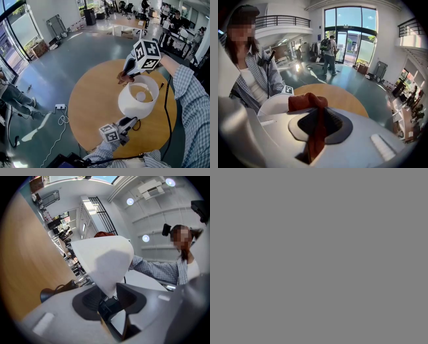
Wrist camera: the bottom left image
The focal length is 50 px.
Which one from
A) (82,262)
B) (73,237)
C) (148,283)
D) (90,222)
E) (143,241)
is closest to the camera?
(82,262)

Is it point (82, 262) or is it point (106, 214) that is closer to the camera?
point (82, 262)

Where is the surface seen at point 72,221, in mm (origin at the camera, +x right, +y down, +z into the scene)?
(-3142, -3520, 3270)

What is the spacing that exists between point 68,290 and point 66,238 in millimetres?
6301

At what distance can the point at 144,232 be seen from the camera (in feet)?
11.293

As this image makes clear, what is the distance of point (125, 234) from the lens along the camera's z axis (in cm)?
337.1

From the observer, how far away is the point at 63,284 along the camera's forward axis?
0.217 m

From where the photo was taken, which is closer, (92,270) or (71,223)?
(92,270)

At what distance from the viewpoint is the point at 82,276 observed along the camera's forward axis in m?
0.142

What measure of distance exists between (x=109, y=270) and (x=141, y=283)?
2910mm

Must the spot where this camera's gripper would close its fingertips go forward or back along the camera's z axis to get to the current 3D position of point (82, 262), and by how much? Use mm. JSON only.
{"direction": "back", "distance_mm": 31}

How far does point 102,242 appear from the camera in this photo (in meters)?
0.118

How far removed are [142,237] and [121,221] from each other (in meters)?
2.508

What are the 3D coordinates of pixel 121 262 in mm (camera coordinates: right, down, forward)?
(40, 7, 127)

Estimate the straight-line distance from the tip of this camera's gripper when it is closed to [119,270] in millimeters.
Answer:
38

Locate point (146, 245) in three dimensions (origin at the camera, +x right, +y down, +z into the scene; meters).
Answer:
(3.762, -1.329, 3.896)

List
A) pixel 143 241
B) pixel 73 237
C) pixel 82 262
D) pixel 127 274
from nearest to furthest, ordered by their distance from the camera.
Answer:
pixel 82 262 → pixel 127 274 → pixel 143 241 → pixel 73 237

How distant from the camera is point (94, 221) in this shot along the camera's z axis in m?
2.129

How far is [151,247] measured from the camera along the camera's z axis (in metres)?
3.449

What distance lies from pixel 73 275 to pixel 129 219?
17.530 ft

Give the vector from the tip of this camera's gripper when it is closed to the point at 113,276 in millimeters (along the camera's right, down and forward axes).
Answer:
(7, -14, 2)

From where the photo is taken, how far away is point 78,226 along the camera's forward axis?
4.346 meters

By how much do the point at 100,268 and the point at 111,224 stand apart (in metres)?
3.497

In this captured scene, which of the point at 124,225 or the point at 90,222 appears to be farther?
the point at 124,225

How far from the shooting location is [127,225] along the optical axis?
3.377 metres

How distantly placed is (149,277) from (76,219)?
6.870 meters

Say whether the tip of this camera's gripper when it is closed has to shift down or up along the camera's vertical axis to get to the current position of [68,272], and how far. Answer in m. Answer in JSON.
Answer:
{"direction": "down", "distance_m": 0.075}
